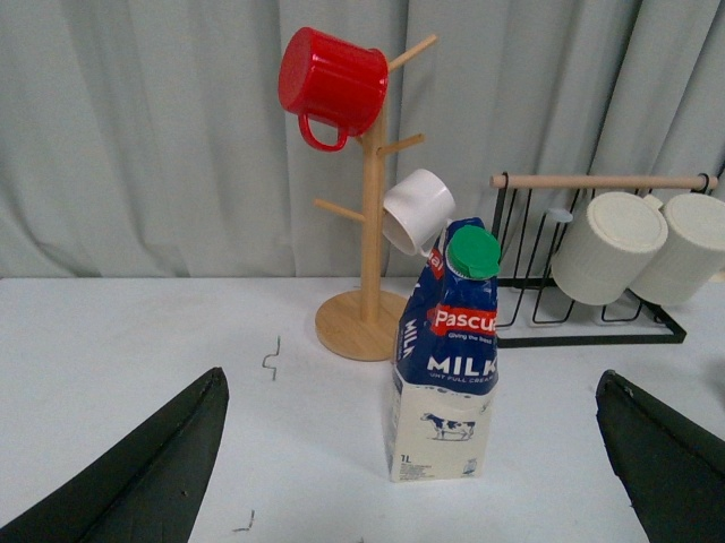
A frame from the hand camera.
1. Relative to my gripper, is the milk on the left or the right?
right
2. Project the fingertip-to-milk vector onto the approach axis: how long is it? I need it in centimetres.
~14.1 cm
